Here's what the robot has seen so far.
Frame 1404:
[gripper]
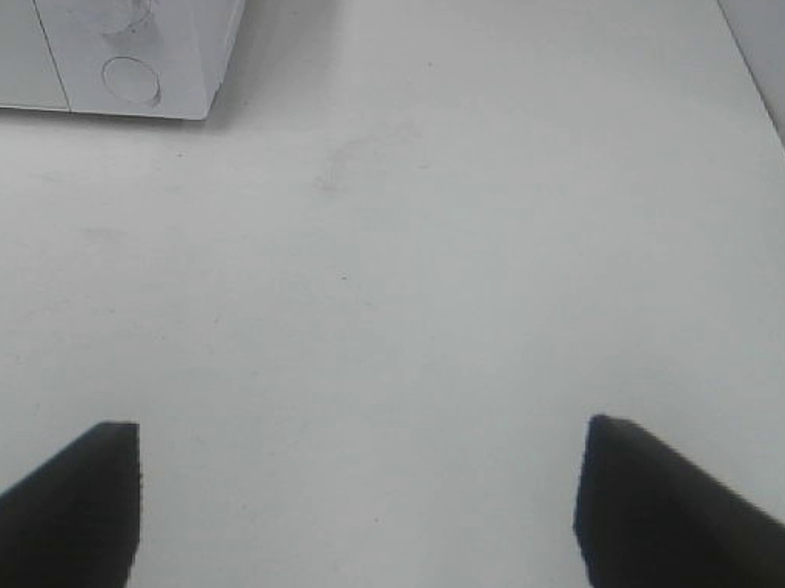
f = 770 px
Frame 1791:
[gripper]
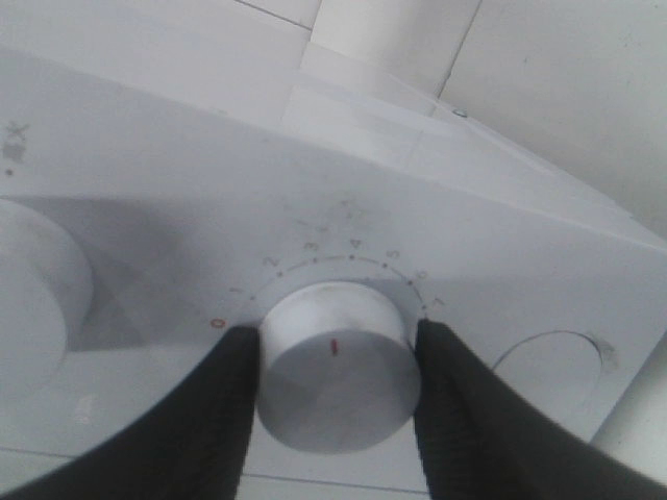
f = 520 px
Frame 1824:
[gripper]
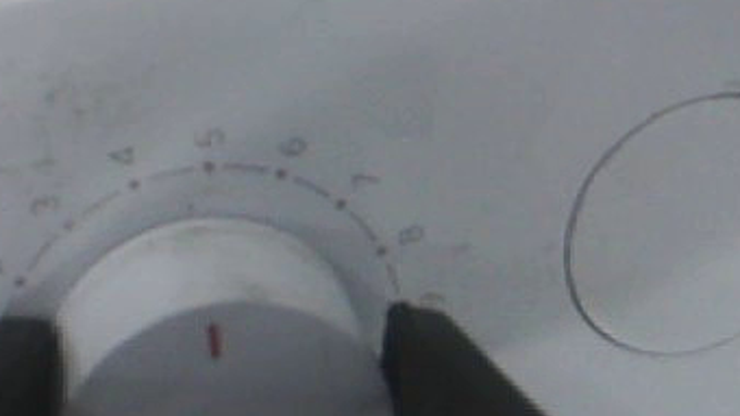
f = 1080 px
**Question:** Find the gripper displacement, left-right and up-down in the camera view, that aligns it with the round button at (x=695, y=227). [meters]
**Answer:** right: 0.060 m, up: 0.011 m

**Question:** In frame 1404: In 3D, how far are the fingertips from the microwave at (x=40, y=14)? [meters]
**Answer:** approximately 0.435 m

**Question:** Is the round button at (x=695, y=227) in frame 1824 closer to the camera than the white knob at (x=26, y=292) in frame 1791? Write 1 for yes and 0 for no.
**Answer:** 0

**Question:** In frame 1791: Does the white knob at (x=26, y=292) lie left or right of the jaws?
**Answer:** left

